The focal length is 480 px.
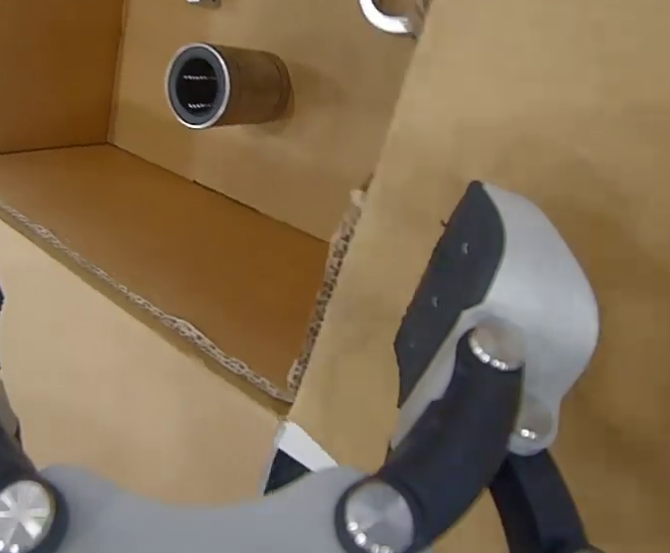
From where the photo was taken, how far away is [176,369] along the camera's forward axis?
0.682ft

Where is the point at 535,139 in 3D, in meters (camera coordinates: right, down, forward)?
(0.052, -0.036, 0.132)

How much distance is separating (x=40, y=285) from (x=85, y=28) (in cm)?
22.5

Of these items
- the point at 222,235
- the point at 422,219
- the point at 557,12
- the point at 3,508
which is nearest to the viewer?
the point at 3,508

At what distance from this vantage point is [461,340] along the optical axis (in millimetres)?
86

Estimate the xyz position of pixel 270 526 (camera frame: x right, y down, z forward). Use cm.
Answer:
(-0.9, 3.1, 6.3)

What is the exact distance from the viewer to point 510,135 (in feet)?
0.439

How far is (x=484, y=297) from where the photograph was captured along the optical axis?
3.50 inches

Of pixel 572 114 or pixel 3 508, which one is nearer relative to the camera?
pixel 3 508

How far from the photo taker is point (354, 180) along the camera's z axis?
313 mm

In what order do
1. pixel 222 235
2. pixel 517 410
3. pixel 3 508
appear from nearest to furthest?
pixel 3 508 → pixel 517 410 → pixel 222 235

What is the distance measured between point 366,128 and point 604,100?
187 mm

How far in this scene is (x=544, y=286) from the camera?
91 millimetres

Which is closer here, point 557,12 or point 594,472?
point 557,12

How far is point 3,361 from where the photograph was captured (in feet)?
0.856

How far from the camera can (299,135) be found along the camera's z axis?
31.9 centimetres

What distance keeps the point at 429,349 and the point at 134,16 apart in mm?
385

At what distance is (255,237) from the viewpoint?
1.035ft

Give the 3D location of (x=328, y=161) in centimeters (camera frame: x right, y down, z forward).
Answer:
(-0.6, -7.6, 31.7)

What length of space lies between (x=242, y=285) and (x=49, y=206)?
137 millimetres

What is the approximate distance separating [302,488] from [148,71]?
0.381 m

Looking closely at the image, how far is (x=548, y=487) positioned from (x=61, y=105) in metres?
0.393

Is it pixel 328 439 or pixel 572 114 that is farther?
pixel 328 439
